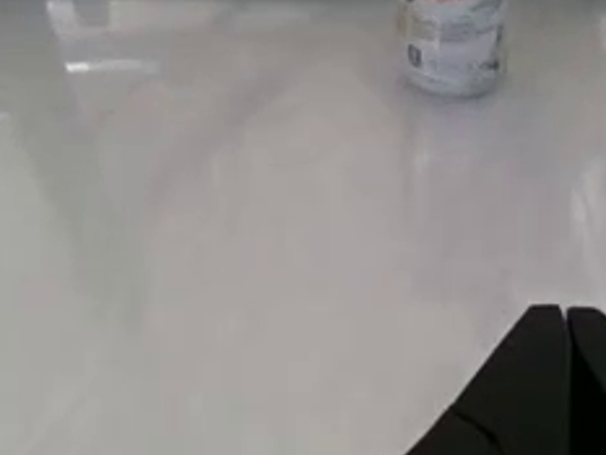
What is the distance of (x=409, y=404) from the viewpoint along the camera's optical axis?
290mm

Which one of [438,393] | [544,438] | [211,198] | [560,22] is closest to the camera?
[544,438]

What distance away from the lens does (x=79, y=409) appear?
0.306m

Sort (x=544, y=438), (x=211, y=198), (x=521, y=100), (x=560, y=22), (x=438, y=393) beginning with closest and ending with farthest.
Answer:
(x=544, y=438)
(x=438, y=393)
(x=211, y=198)
(x=521, y=100)
(x=560, y=22)

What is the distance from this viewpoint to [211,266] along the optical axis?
0.350m

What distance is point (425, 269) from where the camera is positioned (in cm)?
33.7

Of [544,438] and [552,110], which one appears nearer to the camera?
[544,438]

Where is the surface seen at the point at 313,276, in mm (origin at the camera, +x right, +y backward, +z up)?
(6, -340, -19)

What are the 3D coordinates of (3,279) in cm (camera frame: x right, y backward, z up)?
(-11.2, -35.8, -2.0)

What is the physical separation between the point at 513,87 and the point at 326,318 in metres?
0.178

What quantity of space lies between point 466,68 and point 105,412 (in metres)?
0.225

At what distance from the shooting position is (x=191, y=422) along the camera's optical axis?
0.296 meters

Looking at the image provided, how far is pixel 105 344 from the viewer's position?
1.071 feet

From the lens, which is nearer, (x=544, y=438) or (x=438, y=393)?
(x=544, y=438)

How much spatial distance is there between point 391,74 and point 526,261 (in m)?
0.153

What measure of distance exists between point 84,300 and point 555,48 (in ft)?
0.903

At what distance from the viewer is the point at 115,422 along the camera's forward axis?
0.300 metres

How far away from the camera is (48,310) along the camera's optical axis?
0.343 meters

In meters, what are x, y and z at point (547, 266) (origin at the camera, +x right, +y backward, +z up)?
(0.099, -0.330, -0.016)

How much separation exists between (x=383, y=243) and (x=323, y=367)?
0.218 ft

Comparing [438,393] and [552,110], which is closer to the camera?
[438,393]

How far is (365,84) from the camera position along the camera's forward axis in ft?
1.440

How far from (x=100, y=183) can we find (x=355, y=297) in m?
0.136
